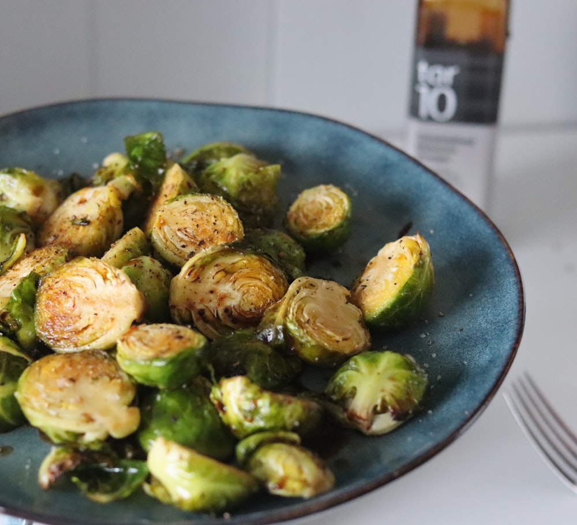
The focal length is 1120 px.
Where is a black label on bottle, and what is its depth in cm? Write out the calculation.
Location: (456, 85)
Edge pixels: (412, 84), (499, 87)
Size in the image = sqrt((499 - 412)^2 + (87 - 84)^2) = 87 px
Actual size: about 4.3 cm
Distance = focal length * actual size / size in the image = 1120 * 4.3 / 87 = 55.4 cm
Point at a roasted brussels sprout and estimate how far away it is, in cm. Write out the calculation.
Location: (78, 397)
Edge pixels: (18, 386), (138, 410)
Size in the image = sqrt((138 - 18)^2 + (410 - 386)^2) = 122 px
Actual size: about 3.7 cm
Distance = focal length * actual size / size in the image = 1120 * 3.7 / 122 = 34.0 cm
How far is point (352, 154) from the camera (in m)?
0.481
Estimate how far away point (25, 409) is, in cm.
33.9
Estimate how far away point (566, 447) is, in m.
0.417
